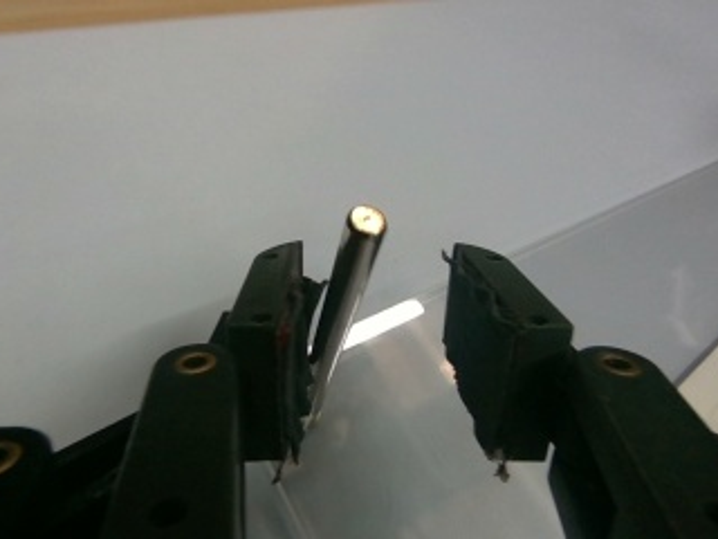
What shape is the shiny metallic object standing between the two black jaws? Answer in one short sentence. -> It is a thin cylinder.
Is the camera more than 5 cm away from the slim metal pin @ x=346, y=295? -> yes
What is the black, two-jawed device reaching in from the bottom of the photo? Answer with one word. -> Gripper
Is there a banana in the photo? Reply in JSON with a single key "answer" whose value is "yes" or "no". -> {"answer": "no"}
